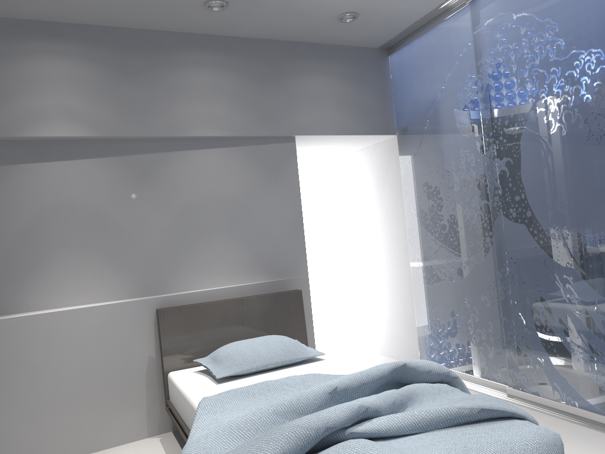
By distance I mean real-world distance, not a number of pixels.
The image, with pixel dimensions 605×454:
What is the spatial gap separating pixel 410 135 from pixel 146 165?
2106mm

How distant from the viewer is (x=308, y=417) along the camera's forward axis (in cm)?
179

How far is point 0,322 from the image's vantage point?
304cm

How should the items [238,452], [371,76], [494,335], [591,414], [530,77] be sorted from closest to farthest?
[238,452] → [591,414] → [530,77] → [494,335] → [371,76]

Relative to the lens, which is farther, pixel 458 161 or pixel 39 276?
pixel 458 161

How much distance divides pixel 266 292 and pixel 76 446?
1.57 m

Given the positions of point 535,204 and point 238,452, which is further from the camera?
point 535,204

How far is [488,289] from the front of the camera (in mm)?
3631

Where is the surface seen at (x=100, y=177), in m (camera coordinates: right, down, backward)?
(-1.36, -0.33, -3.54)

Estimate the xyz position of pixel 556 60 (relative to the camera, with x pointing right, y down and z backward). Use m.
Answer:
(1.44, -0.94, -2.96)

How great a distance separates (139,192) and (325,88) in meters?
1.69

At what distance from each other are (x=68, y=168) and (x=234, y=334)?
5.12ft

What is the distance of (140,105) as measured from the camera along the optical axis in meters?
3.60

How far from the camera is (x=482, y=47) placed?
3463 mm

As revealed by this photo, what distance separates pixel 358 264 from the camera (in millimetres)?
5308

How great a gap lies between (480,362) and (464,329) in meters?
0.25

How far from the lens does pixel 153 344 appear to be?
347 centimetres

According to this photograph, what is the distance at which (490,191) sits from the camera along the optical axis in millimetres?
3508

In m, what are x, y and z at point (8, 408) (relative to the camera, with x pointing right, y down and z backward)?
(-1.70, 1.05, -3.04)

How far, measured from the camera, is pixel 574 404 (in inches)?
120

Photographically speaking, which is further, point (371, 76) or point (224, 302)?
point (371, 76)

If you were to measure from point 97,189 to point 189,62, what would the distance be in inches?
43.8

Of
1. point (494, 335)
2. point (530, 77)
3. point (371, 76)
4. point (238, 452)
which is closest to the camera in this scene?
point (238, 452)
